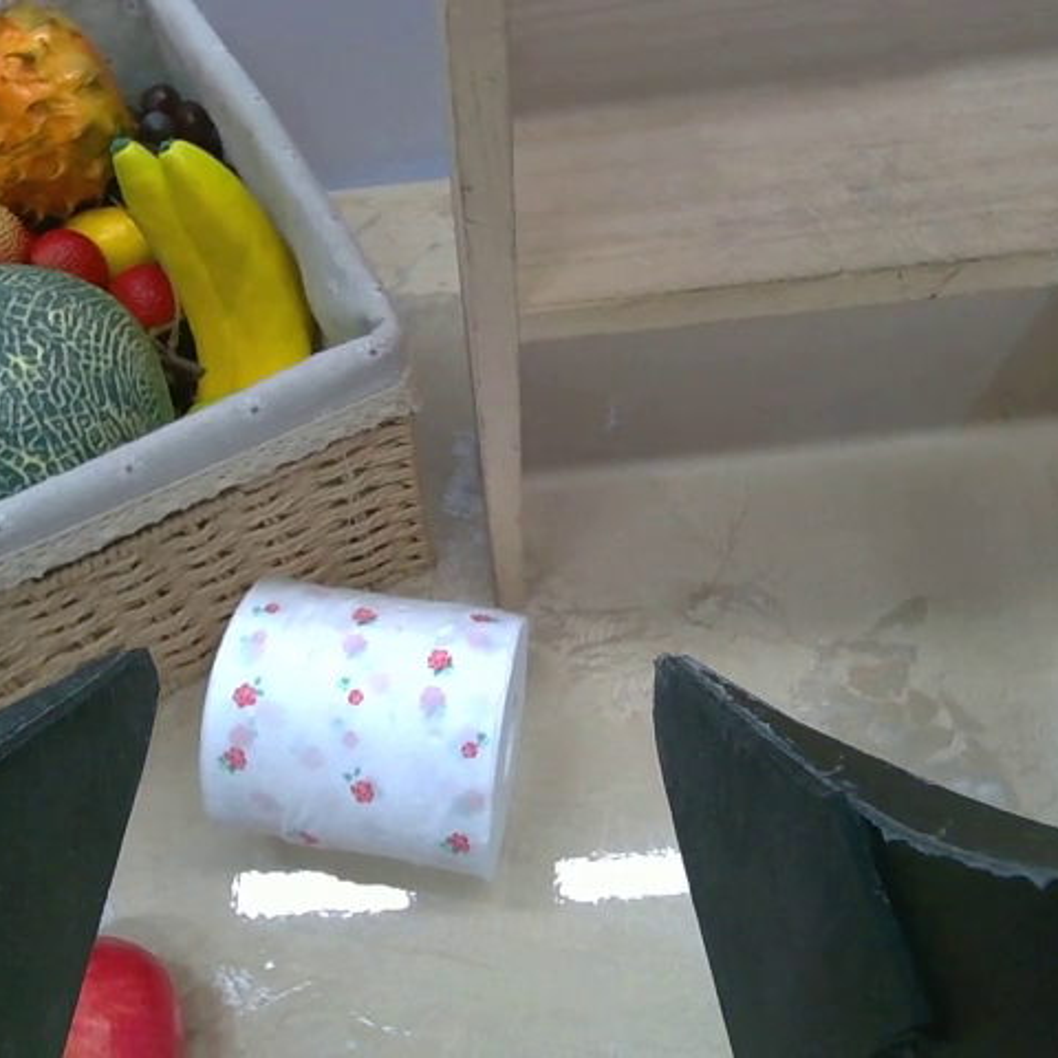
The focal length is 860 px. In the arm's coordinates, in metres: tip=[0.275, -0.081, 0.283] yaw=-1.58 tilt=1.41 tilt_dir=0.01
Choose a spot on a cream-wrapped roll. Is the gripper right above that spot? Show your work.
Cream-wrapped roll: at (362, 715)
Going straight down, the gripper lands at: (485, 920)
Gap right in the picture ≈ -0.039 m
Gap up in the picture ≈ 0.057 m
Picture right, in the arm's axes = (cos(yaw), sin(yaw)) = (cos(-1.58), sin(-1.58)) = (-0.009, -1.000)
Picture up, in the arm's axes = (-sin(yaw), cos(yaw)) = (1.000, -0.009)
Move = gap right × picture right + gap up × picture up = -0.039 × (-0.009, -1.000) + 0.057 × (1.000, -0.009) = (0.057, 0.038) m
Target = tip + move = (0.275, -0.081) + (0.057, 0.038) = (0.332, -0.043) m
Length of the move = √(0.057² + 0.038²) = 0.069 m
Lined up (within 0.02 m)? 0.069 ≥ 0.02, so no
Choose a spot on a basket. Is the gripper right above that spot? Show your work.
Basket: at (133, 549)
Going straight down, the gripper lands at: (485, 920)
Gap right in the picture ≈ -0.129 m
Gap up in the picture ≈ 0.119 m
Picture right, in the arm's axes = (cos(yaw), sin(yaw)) = (cos(-1.58), sin(-1.58)) = (-0.009, -1.000)
Picture up, in the arm's axes = (-sin(yaw), cos(yaw)) = (1.000, -0.009)
Move = gap right × picture right + gap up × picture up = -0.129 × (-0.009, -1.000) + 0.119 × (1.000, -0.009) = (0.120, 0.128) m
Target = tip + move = (0.275, -0.081) + (0.120, 0.128) = (0.395, 0.047) m
Length of the move = √(0.120² + 0.128²) = 0.175 m
Lined up (within 0.02 m)? 0.175 ≥ 0.02, so no
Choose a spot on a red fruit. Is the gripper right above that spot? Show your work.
Red fruit: at (60, 243)
Going straight down, the gripper lands at: (485, 920)
Gap right in the picture ≈ -0.203 m
Gap up in the picture ≈ 0.302 m
Picture right, in the arm's axes = (cos(yaw), sin(yaw)) = (cos(-1.58), sin(-1.58)) = (-0.009, -1.000)
Picture up, in the arm's axes = (-sin(yaw), cos(yaw)) = (1.000, -0.009)
Move = gap right × picture right + gap up × picture up = -0.203 × (-0.009, -1.000) + 0.302 × (1.000, -0.009) = (0.304, 0.200) m
Target = tip + move = (0.275, -0.081) + (0.304, 0.200) = (0.579, 0.119) m
Length of the move = √(0.304² + 0.200²) = 0.364 m
Lined up (within 0.02 m)? 0.364 ≥ 0.02, so no
